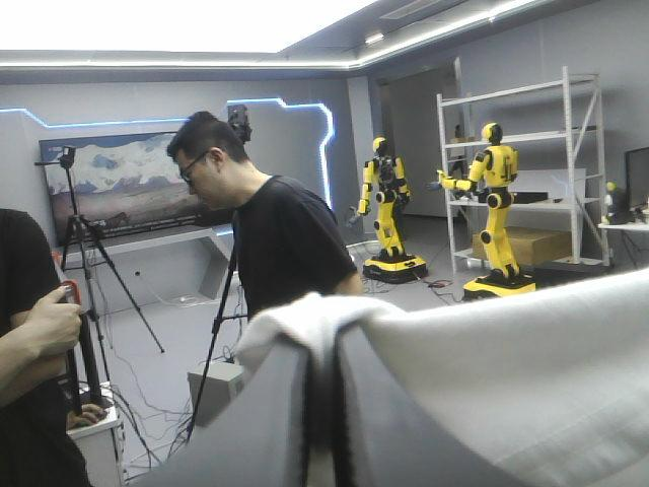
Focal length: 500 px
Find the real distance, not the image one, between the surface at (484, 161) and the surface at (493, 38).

About 159 cm.

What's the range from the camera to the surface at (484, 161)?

About 375 cm.

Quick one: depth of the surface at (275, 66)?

About 493 cm.

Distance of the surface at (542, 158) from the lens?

About 446 cm.

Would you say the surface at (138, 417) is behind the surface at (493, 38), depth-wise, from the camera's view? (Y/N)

N.

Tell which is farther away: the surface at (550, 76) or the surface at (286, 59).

The surface at (286, 59).

